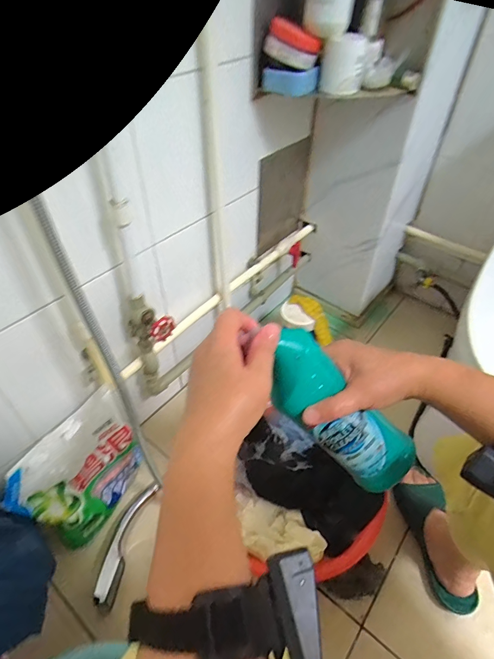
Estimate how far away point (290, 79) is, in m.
0.659
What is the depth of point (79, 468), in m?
0.706
